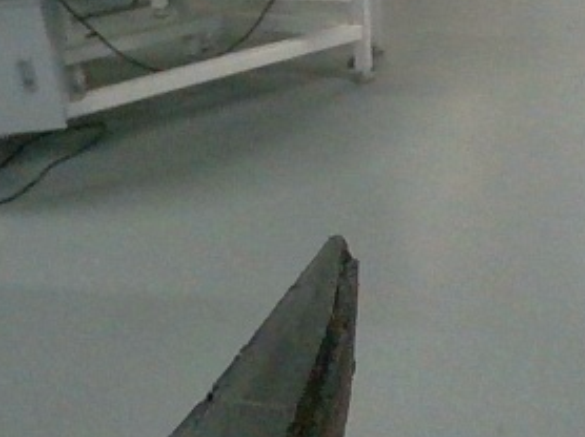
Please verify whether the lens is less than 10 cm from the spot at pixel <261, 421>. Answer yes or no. yes
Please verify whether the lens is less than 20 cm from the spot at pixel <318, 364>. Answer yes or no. yes
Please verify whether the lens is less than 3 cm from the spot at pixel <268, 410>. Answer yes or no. no
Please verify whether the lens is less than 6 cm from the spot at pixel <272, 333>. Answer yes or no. no
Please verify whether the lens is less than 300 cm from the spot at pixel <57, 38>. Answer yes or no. yes
